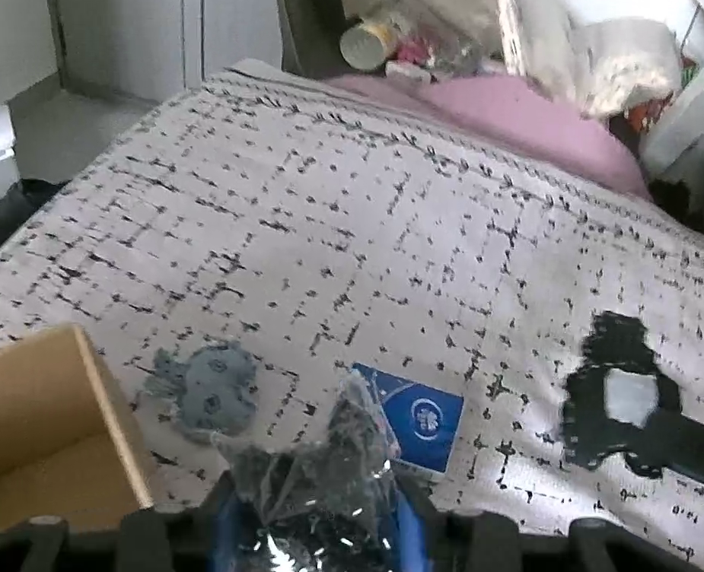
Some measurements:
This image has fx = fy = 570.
Estimate the extra distance from the camera to the spot at pixel <555, 473> compared with the spot at pixel <208, 567>. Round it. Write numbers in words.

Twenty-three centimetres

What's the distance between the spot at pixel <208, 567> and the spot at pixel <189, 47>? Round it. Write numbers in words.

One hundred thirty-three centimetres

I'm trying to tell which is farther from the camera, the spot at pixel <49, 415> or the spot at pixel <586, 387>.

The spot at pixel <49, 415>

